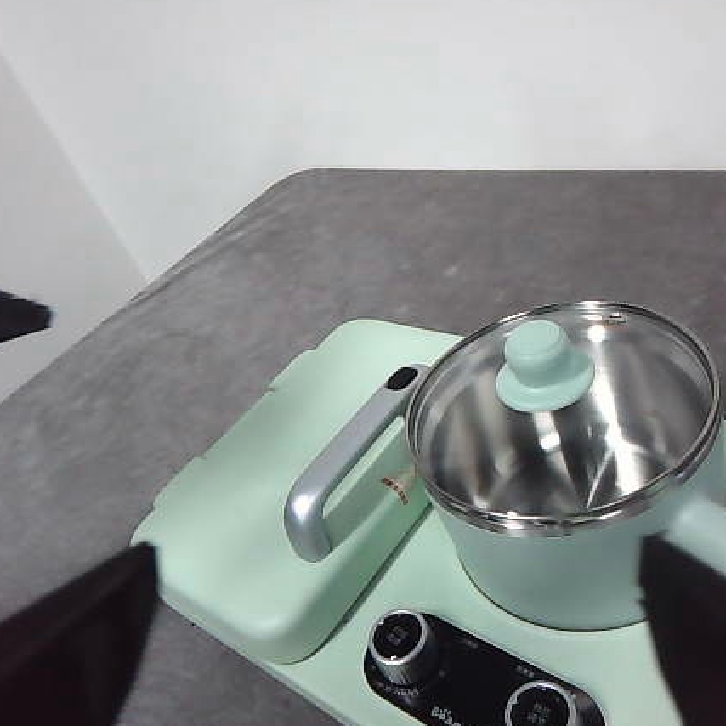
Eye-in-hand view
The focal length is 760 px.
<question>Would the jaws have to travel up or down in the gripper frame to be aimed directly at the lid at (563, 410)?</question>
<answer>down</answer>
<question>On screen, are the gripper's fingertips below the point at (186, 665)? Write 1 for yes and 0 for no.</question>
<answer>0</answer>
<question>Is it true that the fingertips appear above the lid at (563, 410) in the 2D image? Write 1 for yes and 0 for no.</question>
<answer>0</answer>
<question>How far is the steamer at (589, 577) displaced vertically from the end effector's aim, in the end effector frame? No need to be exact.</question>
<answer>down by 14 centimetres</answer>
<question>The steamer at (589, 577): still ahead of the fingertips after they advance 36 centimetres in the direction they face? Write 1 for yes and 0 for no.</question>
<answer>0</answer>
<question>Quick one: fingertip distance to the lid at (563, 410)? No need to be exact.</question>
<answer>approximately 25 centimetres</answer>
